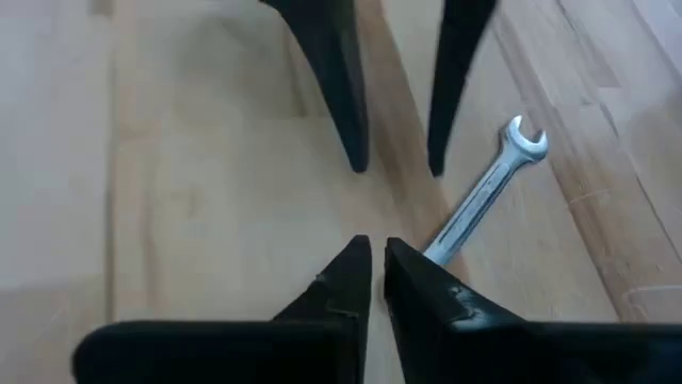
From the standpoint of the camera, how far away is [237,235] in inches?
5.01

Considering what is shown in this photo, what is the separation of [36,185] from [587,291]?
0.225 m

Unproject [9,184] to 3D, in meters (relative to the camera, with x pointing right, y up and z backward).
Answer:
(-0.114, 0.003, -0.116)

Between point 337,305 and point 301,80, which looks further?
point 301,80

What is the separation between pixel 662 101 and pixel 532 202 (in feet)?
0.480

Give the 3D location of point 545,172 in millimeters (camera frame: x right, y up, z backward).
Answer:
(103, 11, -176)

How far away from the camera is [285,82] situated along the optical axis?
0.520ft

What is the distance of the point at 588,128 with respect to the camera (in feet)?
0.646

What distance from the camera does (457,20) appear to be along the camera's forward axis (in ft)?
0.339

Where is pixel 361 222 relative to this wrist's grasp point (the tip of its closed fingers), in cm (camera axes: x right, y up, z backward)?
(-0.4, 0.7, -3.2)

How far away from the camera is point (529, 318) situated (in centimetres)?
14.2

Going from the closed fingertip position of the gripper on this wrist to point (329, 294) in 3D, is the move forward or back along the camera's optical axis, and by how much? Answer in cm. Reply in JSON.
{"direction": "back", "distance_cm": 4.2}

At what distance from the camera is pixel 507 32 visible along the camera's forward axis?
0.213 meters

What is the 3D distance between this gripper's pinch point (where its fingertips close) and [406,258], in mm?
24

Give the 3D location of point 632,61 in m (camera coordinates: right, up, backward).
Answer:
(0.198, 0.091, -0.235)

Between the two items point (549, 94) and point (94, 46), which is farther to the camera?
point (549, 94)

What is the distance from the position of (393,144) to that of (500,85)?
0.082 m

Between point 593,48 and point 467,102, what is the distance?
4.83 inches

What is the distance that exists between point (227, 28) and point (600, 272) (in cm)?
21.0

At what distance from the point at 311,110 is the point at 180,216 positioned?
7.1cm

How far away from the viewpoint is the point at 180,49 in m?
0.152

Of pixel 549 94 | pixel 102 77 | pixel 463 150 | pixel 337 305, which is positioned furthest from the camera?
pixel 549 94

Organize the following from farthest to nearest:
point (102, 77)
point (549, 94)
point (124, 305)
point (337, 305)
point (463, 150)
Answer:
point (549, 94), point (463, 150), point (102, 77), point (124, 305), point (337, 305)

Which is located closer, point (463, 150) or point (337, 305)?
point (337, 305)

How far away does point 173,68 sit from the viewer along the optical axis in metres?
0.148

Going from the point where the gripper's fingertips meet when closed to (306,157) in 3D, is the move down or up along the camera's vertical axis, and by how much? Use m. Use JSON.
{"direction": "up", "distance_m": 0.034}

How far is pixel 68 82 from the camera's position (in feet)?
0.440
